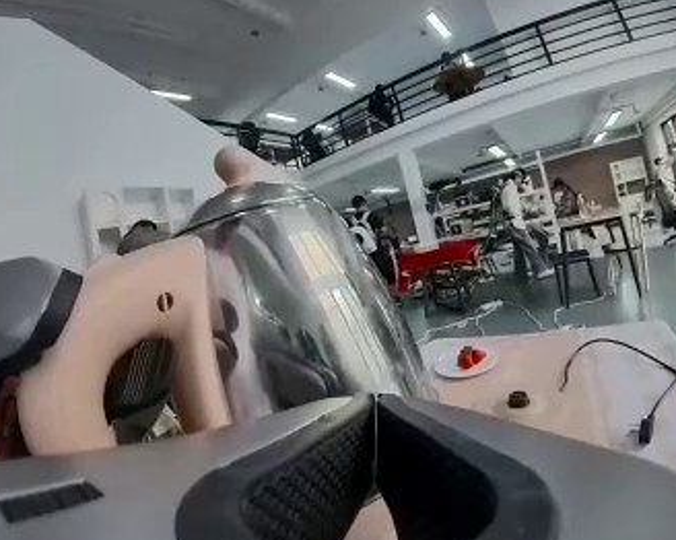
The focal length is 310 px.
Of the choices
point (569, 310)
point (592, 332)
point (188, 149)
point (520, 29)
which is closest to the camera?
point (592, 332)

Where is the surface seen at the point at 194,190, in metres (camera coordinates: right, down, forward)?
(-1.401, -0.746, 2.859)

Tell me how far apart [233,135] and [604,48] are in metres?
6.20

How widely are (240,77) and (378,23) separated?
337.0 cm

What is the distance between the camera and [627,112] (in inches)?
147.07

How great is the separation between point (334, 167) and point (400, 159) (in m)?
1.34

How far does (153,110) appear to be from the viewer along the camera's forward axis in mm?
2591

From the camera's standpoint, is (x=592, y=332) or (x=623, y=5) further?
(x=623, y=5)

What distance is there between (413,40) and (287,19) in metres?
2.66

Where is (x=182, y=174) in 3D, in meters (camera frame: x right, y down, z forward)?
(-1.505, -0.889, 2.774)

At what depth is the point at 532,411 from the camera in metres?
0.43

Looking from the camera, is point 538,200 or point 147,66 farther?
point 147,66

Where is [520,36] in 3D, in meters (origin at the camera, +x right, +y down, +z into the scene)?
(2.659, -3.472, 3.408)

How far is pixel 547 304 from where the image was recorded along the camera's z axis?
8.430 ft

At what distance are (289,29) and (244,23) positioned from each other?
3.007ft

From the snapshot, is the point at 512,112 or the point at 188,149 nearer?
the point at 188,149

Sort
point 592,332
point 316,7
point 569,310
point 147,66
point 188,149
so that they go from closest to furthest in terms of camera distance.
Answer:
point 592,332 → point 569,310 → point 188,149 → point 316,7 → point 147,66

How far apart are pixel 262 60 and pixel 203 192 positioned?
15.774 ft

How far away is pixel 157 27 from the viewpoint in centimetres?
459.6

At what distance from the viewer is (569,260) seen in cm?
228.0

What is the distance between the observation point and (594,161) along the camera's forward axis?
532.4 cm

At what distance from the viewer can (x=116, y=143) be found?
228.3cm

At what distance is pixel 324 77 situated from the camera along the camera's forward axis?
6470 millimetres
